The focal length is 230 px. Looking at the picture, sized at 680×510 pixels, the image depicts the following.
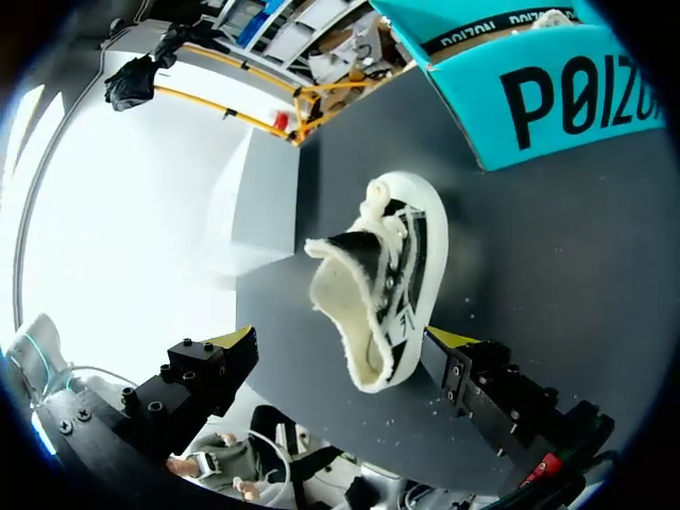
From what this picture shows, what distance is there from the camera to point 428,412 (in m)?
0.203

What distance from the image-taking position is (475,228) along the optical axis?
0.211 meters

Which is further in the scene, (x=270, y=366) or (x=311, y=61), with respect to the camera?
(x=311, y=61)

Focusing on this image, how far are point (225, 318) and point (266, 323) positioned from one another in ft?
3.770

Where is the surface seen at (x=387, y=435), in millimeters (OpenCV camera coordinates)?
(66, 256, 232)

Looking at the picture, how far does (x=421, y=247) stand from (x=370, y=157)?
8.08 inches

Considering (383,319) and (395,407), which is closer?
(383,319)

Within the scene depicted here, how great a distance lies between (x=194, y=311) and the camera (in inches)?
50.16

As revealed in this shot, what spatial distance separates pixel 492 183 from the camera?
200 mm

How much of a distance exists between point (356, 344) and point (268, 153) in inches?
17.34

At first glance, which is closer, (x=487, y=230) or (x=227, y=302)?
(x=487, y=230)

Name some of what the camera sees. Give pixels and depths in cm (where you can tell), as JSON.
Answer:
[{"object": "shoe", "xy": [388, 276], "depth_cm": 19.0}, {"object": "shoebox", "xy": [553, 86]}]

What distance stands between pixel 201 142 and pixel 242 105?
641 millimetres

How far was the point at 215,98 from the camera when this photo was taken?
1.543 meters

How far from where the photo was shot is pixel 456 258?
224mm

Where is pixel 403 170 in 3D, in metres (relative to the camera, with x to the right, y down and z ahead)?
(0.089, -0.115, 0.295)

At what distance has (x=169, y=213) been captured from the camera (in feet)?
4.055

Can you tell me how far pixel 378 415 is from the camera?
25.0 cm
